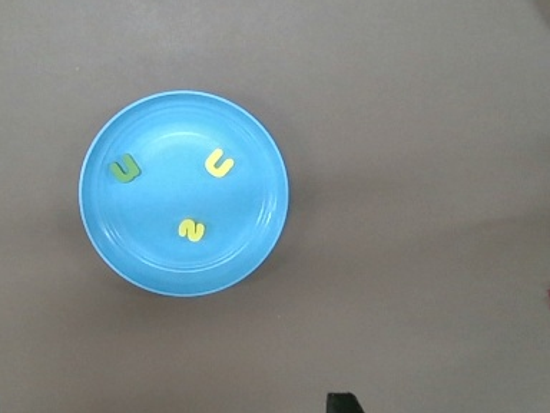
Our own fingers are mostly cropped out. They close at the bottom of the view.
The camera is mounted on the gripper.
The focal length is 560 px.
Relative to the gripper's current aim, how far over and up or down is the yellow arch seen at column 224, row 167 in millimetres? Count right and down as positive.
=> [33, -57]
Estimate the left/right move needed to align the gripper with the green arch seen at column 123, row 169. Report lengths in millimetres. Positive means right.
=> -63
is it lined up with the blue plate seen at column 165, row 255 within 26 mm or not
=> nope
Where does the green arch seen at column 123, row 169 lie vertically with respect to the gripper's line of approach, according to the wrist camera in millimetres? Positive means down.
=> -54
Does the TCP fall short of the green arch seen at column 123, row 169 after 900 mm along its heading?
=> nope
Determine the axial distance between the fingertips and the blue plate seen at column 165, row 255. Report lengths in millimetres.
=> 385
